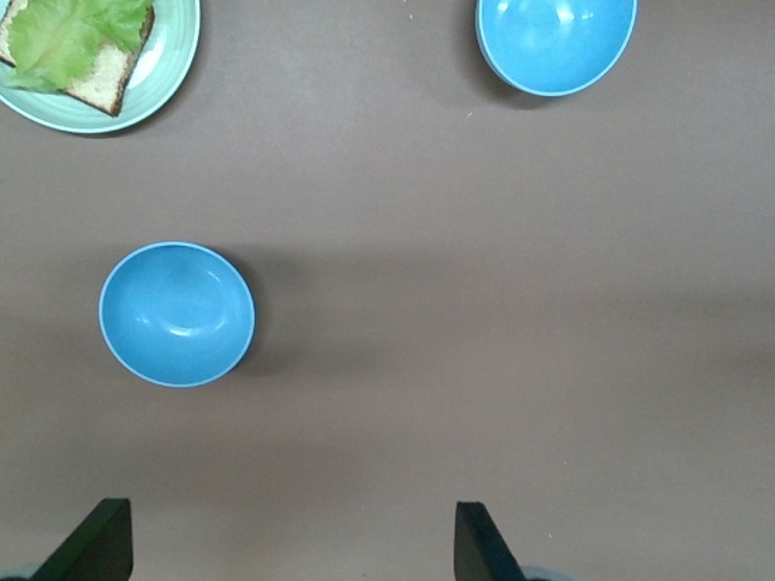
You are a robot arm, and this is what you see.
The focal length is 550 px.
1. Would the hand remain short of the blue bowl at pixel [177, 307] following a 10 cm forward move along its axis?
yes
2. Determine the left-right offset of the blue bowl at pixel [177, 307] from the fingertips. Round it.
left by 0.14 m
